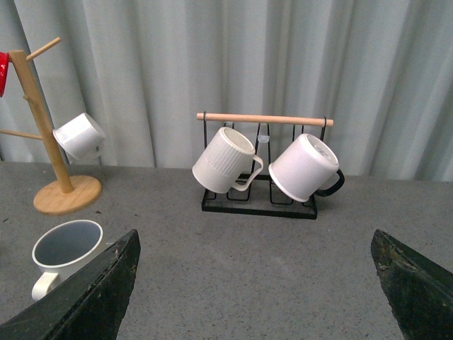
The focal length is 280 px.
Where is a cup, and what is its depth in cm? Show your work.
Location: (228, 154)
Endpoints: (211, 190), (247, 139)
Size in the image = sqrt((247 - 211)^2 + (190 - 139)^2) = 62 px
Physical size ≈ 11.5 cm
Distance from the camera = focal length * physical size / size in the image = 280 * 11.5 / 62 = 51.9 cm
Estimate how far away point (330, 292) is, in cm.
40.1
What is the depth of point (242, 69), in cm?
59.1
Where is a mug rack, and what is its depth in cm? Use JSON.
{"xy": [263, 198], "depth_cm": 59.3}
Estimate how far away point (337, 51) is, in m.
0.58
